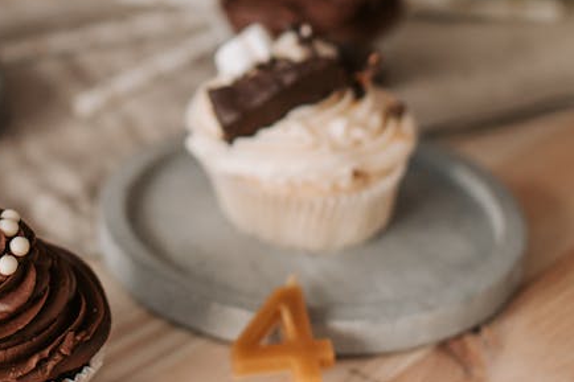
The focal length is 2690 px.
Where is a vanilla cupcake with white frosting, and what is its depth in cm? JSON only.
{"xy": [300, 140], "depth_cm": 82.3}
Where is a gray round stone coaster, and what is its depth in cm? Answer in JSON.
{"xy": [343, 288], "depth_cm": 82.9}
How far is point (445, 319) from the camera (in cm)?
81.5
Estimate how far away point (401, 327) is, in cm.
81.0
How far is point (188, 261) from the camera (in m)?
0.84
